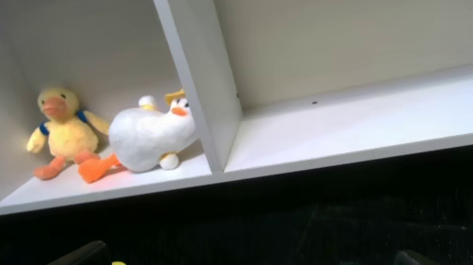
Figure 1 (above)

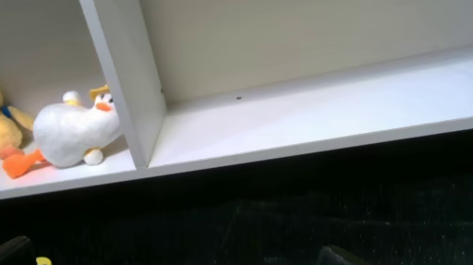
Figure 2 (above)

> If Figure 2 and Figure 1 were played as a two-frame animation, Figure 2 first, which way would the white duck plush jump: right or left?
right
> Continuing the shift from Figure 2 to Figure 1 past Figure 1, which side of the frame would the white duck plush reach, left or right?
right
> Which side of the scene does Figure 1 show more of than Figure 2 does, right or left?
left
